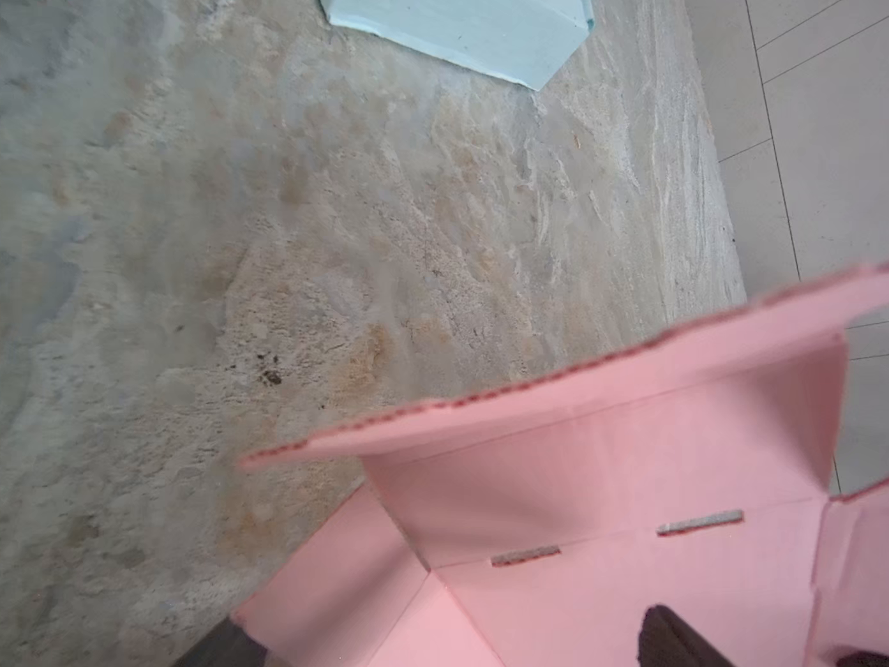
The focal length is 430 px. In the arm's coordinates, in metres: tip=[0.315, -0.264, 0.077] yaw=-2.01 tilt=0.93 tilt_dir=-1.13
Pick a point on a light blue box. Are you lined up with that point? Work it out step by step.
Light blue box: pixel (507, 27)
Where the gripper would land if lowered vertically: (311, 579)
Offset right in the picture ≈ 0.071 m
Offset up in the picture ≈ 0.237 m
Picture right, in the arm's axes = (cos(yaw), sin(yaw)) = (cos(-2.01), sin(-2.01)) = (-0.425, -0.905)
Picture up, in the arm's axes = (-sin(yaw), cos(yaw)) = (0.905, -0.425)
Move = offset right × picture right + offset up × picture up = 0.071 × (-0.425, -0.905) + 0.237 × (0.905, -0.425) = (0.184, -0.165) m
Goal = tip + move = (0.315, -0.264) + (0.184, -0.165) = (0.499, -0.429) m
Distance to move = √(0.184² + (-0.165)²) = 0.247 m
Lined up (within 0.02 m)? 0.247 ≥ 0.02, so no
